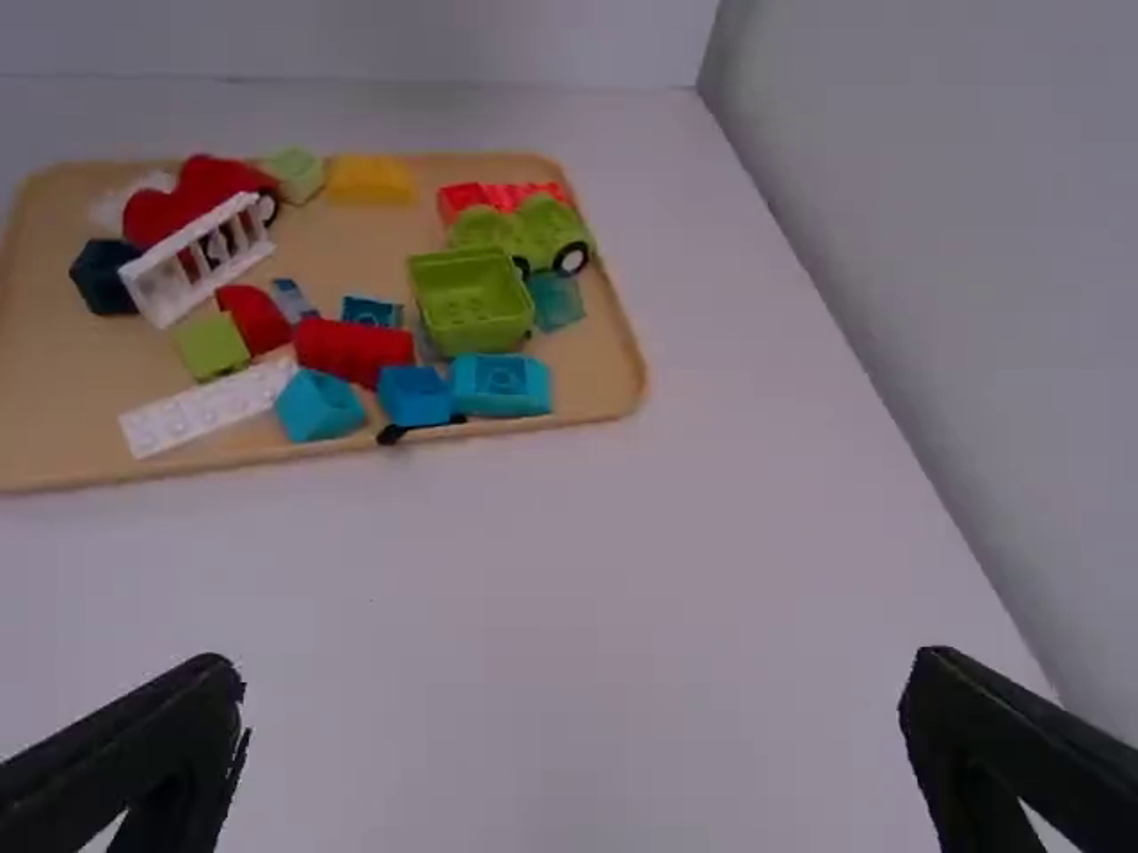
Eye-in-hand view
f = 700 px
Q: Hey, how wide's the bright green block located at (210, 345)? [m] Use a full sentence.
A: The width of the bright green block located at (210, 345) is 0.033 meters.
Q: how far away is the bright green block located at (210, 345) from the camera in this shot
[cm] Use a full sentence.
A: The distance from the camera to the bright green block located at (210, 345) is 39.1 centimeters.
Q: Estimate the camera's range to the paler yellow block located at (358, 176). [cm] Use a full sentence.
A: The paler yellow block located at (358, 176) is at a depth of 50.4 centimeters.
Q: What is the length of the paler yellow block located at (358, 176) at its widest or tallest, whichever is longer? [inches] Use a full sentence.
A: The longest side of the paler yellow block located at (358, 176) is approximately 2.4 inches.
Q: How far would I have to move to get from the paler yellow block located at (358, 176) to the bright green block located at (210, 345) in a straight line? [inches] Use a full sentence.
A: The Euclidean distance from the paler yellow block located at (358, 176) to the bright green block located at (210, 345) measures 7.2 inches.
